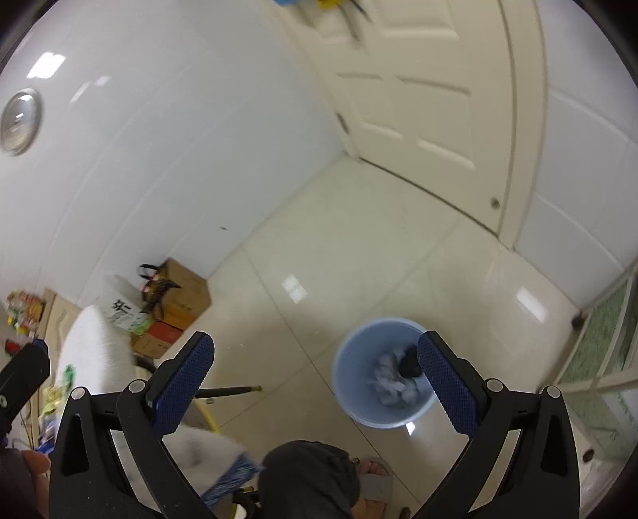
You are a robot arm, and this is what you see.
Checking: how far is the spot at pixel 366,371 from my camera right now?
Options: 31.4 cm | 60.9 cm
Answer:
60.9 cm
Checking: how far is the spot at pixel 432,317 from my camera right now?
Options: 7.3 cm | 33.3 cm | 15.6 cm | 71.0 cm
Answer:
71.0 cm
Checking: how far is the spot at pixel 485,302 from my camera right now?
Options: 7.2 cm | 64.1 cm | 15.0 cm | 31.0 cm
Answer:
64.1 cm
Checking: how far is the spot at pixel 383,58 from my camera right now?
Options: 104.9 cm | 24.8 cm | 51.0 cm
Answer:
51.0 cm
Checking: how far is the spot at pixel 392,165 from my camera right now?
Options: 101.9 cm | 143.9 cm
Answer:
101.9 cm
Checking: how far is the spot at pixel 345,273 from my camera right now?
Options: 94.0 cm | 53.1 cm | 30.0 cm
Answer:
94.0 cm
